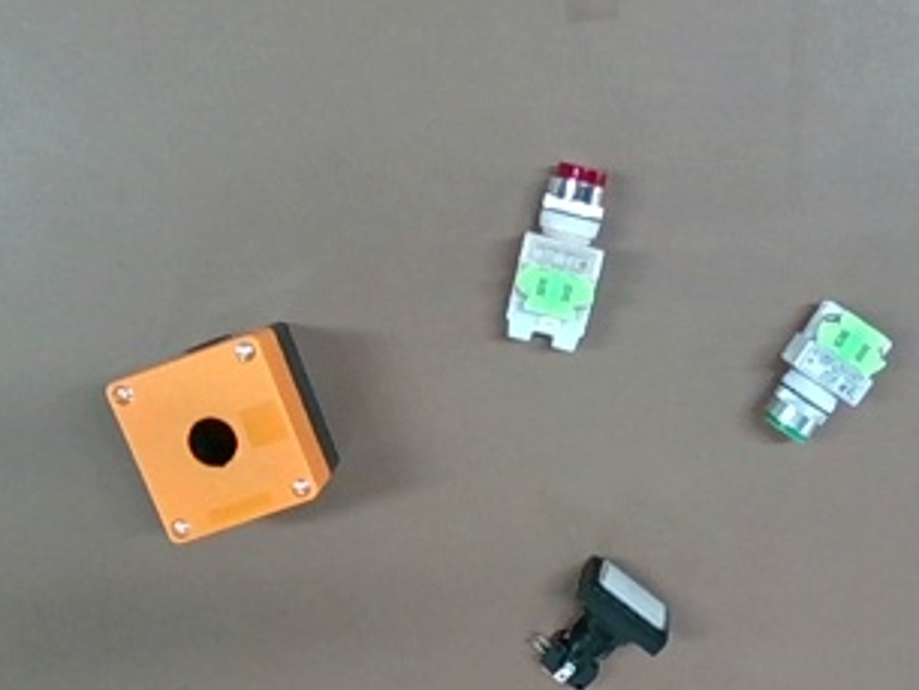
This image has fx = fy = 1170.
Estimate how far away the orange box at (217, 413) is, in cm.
51.4
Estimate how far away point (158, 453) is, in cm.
51.1
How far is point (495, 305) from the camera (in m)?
0.561
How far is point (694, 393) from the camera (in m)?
0.574
